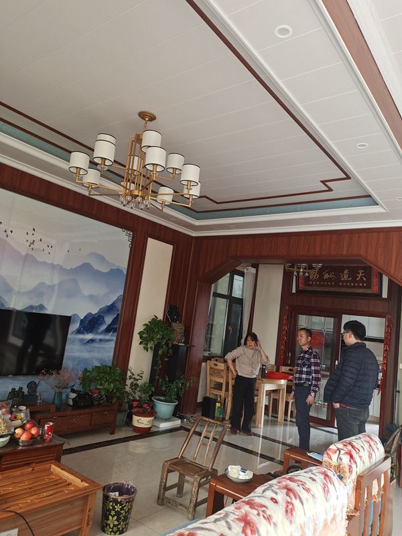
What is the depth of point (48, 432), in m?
3.023
